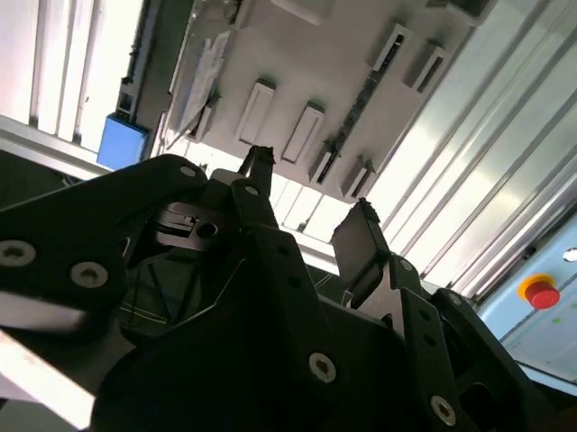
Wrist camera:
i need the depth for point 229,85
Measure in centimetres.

30.5

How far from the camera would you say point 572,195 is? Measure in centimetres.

36.3

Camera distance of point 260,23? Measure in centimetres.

28.0

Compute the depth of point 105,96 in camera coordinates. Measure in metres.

0.322

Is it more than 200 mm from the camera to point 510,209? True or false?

true

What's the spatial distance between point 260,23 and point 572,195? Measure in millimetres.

351

